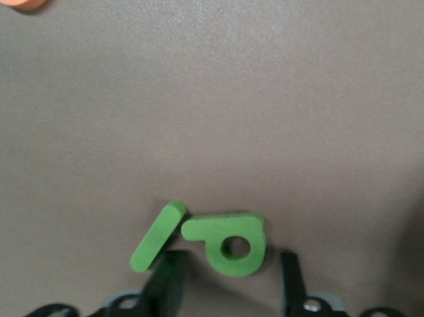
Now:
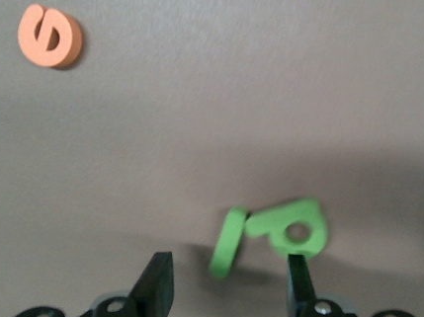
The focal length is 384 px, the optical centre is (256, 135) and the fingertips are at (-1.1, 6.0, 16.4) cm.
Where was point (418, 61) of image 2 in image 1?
[396, 91]
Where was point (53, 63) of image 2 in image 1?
[14, 3]
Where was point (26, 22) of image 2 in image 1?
out of view
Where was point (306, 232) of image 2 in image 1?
[244, 249]
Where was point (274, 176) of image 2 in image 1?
[223, 180]
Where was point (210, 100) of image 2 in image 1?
[173, 82]
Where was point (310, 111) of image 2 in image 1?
[275, 118]
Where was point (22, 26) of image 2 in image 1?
out of view
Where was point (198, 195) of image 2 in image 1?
[138, 178]
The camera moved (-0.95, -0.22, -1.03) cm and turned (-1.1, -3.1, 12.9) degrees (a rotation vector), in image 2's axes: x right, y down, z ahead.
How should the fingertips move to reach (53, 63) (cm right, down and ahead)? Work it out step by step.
Same point in image 1: (14, 3)
Lens distortion: small
Corrected for the turn = (14, 3) rotated by (1.1, 3.1, -12.9) degrees = (18, 53)
Parallax in x = 18 - 53 = -35 px
Pixels from centre = 18 - 256 = -238 px
Depth = (focal length * move right - pixels from centre * move ahead) / parallax = (384 * (-0.95) - (-238) * (-1.03)) / (-35) = (-364.8 - 245.14) / (-35) = -609.94 / (-35) = 17.4 cm
Right of the camera = (x - centre x) * depth / focal length = (53 - 256) * 17.4 / 384 = -9.2 cm
Down from the camera = (y - centre y) * depth / focal length = (63 - 135) * 17.4 / 384 = -3.3 cm
From the fingertips = (right, down, depth) - fingertips = (-9.2, -3.3, 17.4) - (-1.1, 6.0, 16.4) = (-8.1, -9.3, 1.0) cm
Between the fingers? no
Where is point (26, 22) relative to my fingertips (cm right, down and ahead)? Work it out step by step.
Same point in image 1: out of view, so can't triangulate
Estimated depth ≈ 16.7 cm
Right of the camera = (x - centre x) * depth / focal length = (26 - 256) * 16.7 / 384 = -10.0 cm
Down from the camera = (y - centre y) * depth / focal length = (22 - 135) * 16.7 / 384 = -4.9 cm
From the fingertips = (right, down, depth) - fingertips = (-10.0, -4.9, 16.7) - (-1.1, 6.0, 16.4) = (-8.9, -10.9, 0.3) cm
Between the fingers? no
